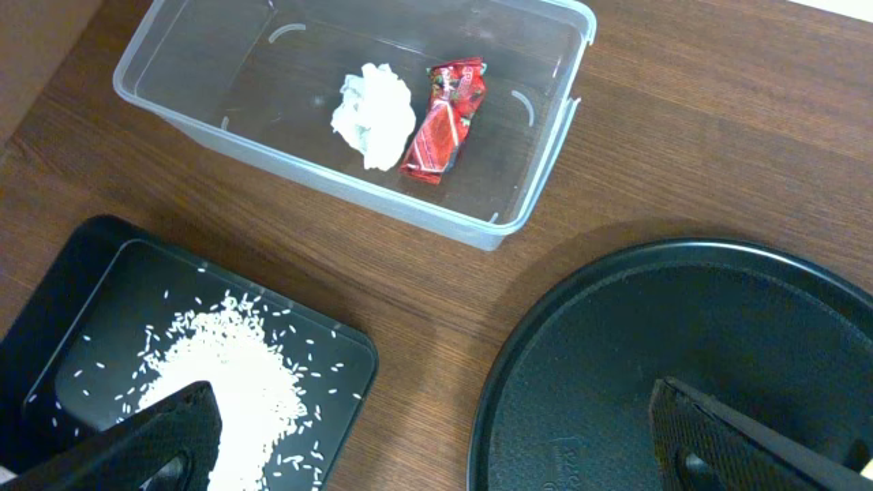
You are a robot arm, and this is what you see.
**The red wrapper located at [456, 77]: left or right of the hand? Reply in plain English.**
With the gripper as reference, the red wrapper sits to the right.

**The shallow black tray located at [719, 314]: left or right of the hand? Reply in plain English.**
With the gripper as reference, the shallow black tray located at [719, 314] sits to the right.

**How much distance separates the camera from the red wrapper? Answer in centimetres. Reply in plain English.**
From where the picture was taken, the red wrapper is about 38.9 centimetres away.

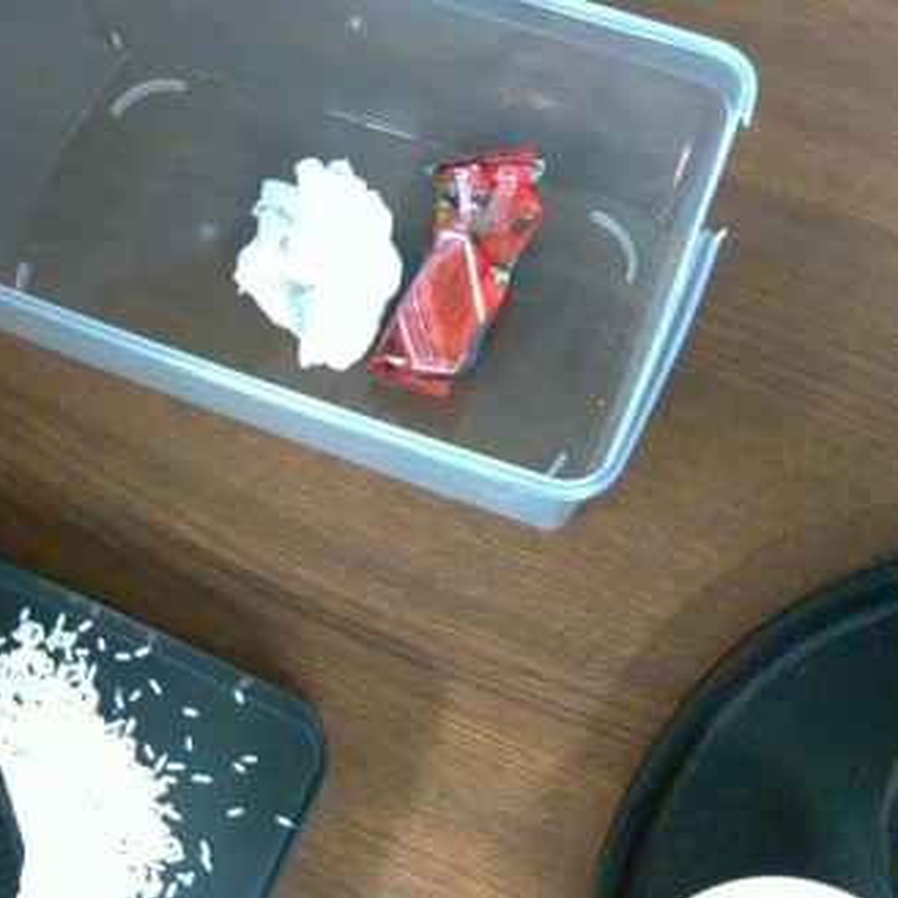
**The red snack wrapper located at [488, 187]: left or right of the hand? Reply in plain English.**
With the gripper as reference, the red snack wrapper sits to the right.

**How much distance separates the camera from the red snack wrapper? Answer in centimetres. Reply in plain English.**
From where the picture was taken, the red snack wrapper is about 39.5 centimetres away.

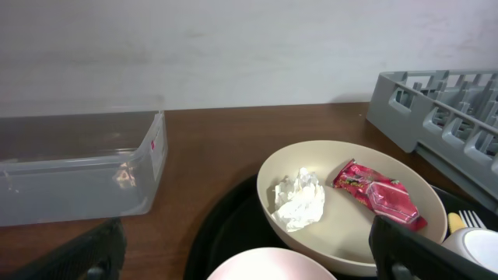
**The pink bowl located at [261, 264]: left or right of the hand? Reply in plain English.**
With the gripper as reference, the pink bowl sits to the right.

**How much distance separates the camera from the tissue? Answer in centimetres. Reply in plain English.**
From where the picture was taken, the tissue is about 29.3 centimetres away.

